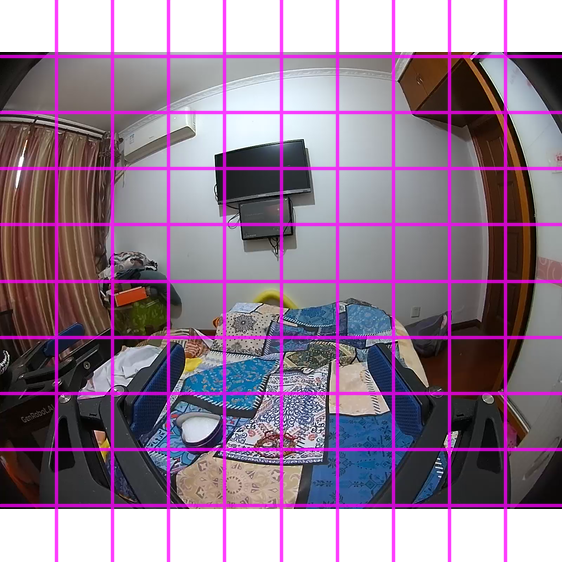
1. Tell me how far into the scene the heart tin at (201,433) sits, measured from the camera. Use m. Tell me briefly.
Maybe 0.33 m.
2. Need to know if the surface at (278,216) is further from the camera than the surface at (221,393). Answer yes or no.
Yes.
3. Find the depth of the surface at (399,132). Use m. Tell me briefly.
Maybe 1.29 m.
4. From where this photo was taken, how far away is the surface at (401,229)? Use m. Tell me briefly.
Looks like 1.49 m.
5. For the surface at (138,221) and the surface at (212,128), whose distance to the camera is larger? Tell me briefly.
the surface at (138,221)
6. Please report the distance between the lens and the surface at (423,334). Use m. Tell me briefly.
It's 1.36 m away.
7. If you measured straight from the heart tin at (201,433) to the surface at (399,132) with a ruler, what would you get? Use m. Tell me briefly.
Somewhere around 2.23 m.
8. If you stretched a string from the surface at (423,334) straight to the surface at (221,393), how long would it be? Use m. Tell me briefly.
Around 1.56 m, point to point.
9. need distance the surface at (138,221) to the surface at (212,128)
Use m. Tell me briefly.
I'd say 1.17 m.
